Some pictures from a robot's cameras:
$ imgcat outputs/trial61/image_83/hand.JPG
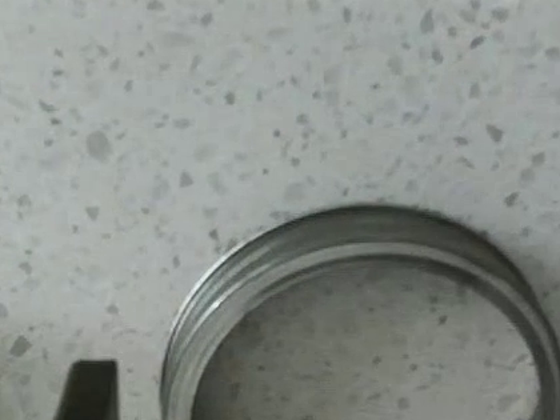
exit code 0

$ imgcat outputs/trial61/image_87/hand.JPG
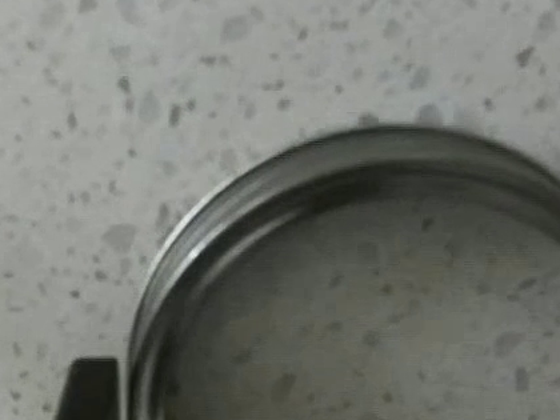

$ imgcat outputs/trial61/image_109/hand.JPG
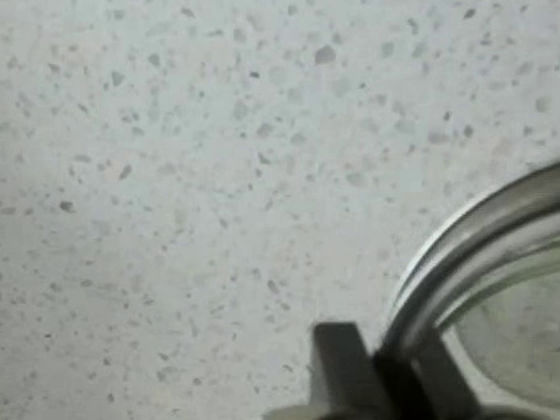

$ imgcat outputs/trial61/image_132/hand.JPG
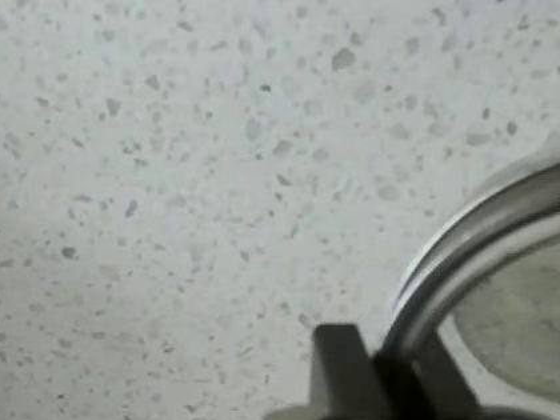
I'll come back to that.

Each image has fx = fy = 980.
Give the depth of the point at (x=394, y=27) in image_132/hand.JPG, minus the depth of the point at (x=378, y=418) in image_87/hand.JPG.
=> 5.0 cm.
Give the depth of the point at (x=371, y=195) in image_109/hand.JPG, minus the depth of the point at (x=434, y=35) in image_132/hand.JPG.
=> 4.2 cm.
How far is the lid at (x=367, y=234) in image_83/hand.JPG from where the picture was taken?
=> Around 20.3 cm.
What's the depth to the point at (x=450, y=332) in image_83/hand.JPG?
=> Around 22.1 cm.
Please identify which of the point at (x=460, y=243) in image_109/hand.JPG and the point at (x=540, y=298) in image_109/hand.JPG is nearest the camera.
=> The point at (x=460, y=243) in image_109/hand.JPG.
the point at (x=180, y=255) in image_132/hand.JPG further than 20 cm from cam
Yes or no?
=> Yes.
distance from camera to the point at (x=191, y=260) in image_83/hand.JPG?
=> Around 20.8 cm.
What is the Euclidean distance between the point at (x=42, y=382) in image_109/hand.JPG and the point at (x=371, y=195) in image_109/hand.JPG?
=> Around 12.5 cm.
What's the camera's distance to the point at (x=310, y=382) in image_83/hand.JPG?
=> Around 22.1 cm.
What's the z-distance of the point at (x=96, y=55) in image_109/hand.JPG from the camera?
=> Around 26.8 cm.
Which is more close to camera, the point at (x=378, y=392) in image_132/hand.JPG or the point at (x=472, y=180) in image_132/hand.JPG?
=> The point at (x=378, y=392) in image_132/hand.JPG.
